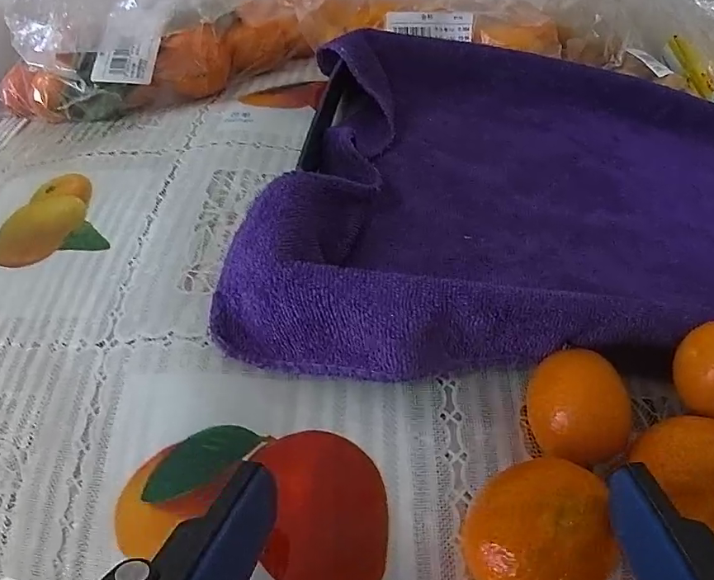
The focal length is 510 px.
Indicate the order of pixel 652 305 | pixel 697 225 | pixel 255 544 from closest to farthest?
pixel 255 544 < pixel 652 305 < pixel 697 225

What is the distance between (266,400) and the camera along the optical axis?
0.158m

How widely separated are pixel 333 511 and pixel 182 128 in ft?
0.721

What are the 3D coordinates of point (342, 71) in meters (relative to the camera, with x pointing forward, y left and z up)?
(0.249, 0.011, 0.114)

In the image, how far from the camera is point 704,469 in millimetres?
103

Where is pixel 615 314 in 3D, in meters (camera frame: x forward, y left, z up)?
(0.141, -0.078, -0.007)

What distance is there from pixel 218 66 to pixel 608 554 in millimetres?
308

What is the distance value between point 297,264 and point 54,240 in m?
0.141

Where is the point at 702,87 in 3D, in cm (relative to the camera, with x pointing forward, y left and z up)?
(29.7, -24.9, 16.1)

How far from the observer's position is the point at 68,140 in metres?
0.265

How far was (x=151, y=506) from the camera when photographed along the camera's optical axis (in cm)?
13.3

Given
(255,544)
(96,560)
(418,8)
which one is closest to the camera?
(255,544)

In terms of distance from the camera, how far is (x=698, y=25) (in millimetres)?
238

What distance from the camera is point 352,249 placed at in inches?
7.71

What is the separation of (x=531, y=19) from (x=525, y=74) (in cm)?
4.1

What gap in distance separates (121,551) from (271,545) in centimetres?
4.6

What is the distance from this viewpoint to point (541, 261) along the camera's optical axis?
0.647 ft

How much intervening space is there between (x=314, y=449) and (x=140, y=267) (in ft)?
0.347

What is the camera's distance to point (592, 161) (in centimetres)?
25.3

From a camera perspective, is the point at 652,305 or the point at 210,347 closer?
the point at 652,305

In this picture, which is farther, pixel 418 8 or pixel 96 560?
pixel 418 8

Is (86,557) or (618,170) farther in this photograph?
(618,170)

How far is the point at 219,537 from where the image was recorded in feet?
0.270
